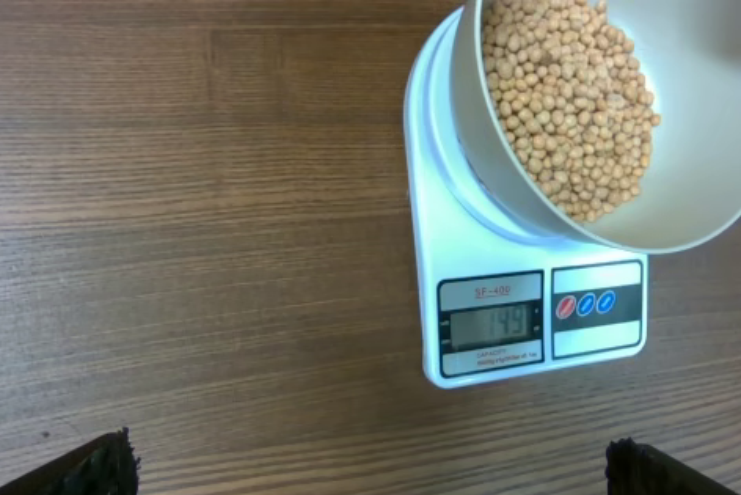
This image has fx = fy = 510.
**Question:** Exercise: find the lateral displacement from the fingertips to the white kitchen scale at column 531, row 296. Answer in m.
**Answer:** It's 0.08 metres right.

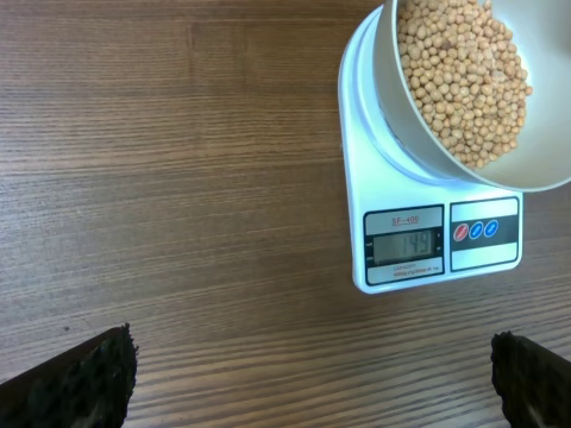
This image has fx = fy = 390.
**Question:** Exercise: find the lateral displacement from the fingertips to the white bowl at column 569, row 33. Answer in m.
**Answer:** It's 0.17 metres right.

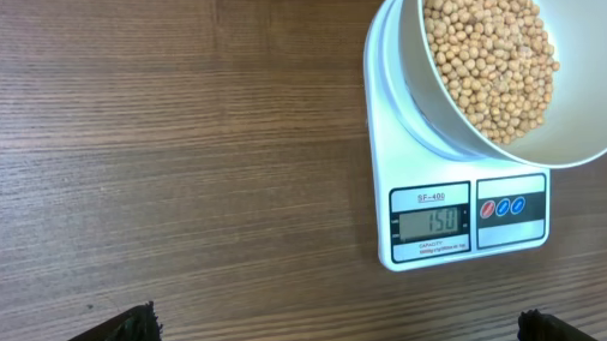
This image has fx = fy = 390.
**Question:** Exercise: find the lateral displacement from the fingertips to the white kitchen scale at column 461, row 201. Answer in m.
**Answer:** It's 0.08 metres right.

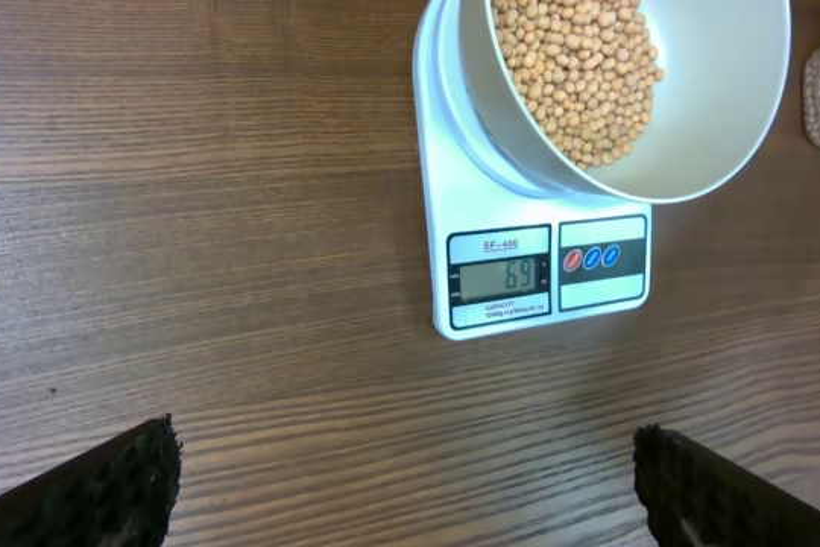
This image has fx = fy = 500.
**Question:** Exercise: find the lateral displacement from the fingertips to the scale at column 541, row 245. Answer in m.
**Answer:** It's 0.07 metres right.

